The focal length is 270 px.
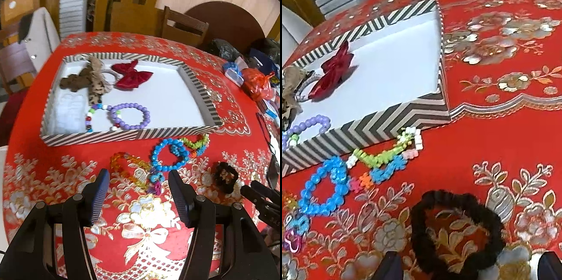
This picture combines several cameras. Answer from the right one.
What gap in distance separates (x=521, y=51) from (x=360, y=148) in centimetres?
19.2

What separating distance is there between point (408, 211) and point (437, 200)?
0.101 ft

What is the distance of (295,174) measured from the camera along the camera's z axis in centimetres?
28.1

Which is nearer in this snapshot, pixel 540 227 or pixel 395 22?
pixel 540 227

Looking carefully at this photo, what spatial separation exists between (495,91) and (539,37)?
10.3 centimetres

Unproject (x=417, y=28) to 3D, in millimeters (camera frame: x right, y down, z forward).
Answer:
(-12, -167, 375)

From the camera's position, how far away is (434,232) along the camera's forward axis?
174 millimetres

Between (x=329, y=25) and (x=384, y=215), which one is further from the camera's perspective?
(x=329, y=25)

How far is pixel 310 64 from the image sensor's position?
42.5 cm

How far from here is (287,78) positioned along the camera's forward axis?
38.3 centimetres

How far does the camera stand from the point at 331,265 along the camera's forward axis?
7.47 inches

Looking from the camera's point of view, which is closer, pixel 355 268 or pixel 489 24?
pixel 355 268

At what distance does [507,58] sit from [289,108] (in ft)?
0.957

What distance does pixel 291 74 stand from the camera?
1.269ft

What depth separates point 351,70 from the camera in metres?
0.367

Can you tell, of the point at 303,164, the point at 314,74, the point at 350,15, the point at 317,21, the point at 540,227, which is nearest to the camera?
the point at 540,227

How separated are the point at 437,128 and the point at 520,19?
0.200 meters

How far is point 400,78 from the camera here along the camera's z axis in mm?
301

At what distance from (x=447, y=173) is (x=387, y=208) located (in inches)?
2.12

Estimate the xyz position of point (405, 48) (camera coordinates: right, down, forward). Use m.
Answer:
(-0.025, -0.124, 0.346)

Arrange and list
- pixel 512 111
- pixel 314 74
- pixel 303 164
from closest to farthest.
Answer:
pixel 512 111 → pixel 303 164 → pixel 314 74

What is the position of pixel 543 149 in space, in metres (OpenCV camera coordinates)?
(0.088, 0.005, 0.180)

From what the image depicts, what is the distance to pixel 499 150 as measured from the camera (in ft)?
0.636
